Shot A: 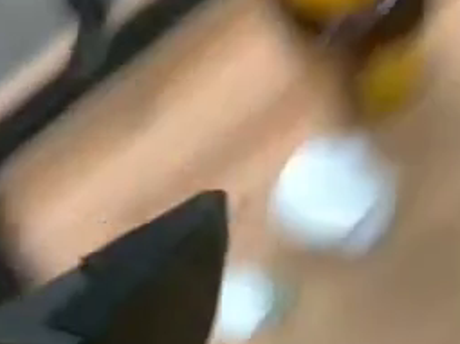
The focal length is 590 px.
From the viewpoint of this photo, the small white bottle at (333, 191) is 23 centimeters away.
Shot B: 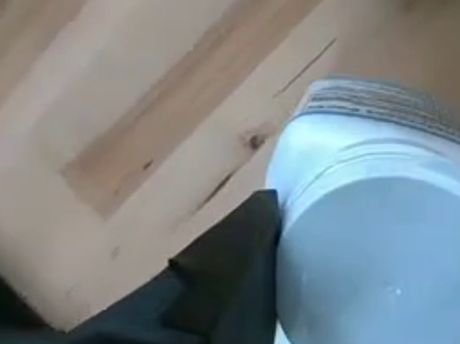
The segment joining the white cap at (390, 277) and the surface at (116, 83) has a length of 14 centimeters.
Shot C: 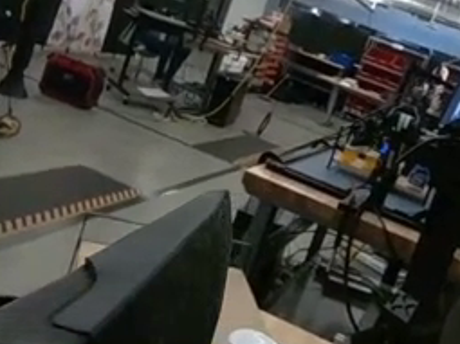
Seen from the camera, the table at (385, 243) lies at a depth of 167 centimeters.
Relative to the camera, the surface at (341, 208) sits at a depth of 174 centimeters.
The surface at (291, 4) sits 582 centimeters from the camera.
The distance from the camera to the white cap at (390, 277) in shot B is 9 centimeters.
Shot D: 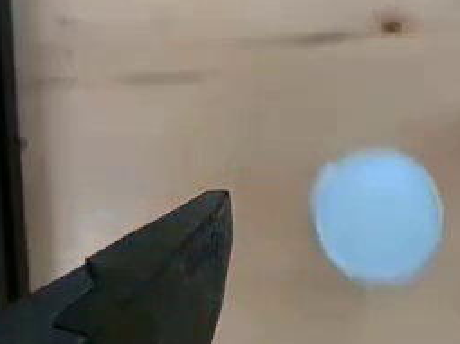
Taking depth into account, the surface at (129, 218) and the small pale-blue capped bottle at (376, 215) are 8 centimeters apart.
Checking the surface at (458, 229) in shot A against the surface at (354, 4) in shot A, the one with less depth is the surface at (354, 4) in shot A.
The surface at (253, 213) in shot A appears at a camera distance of 32 centimeters.
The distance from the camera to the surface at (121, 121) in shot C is 543 centimeters.
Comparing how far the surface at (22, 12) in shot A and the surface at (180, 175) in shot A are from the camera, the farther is the surface at (22, 12) in shot A.
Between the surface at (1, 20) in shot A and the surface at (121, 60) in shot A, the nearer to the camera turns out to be the surface at (121, 60) in shot A.
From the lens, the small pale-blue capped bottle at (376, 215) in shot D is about 12 centimeters away.
